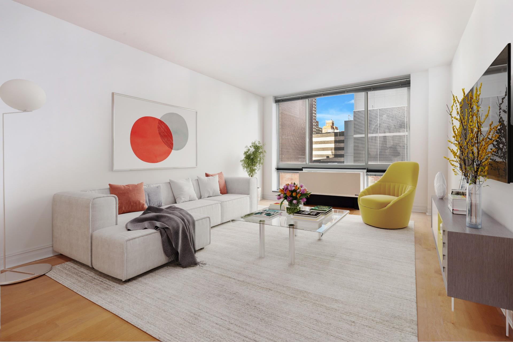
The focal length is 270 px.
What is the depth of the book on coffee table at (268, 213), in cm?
332.2
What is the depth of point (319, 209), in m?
3.445
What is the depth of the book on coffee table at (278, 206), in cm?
368.0
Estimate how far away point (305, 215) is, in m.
3.102
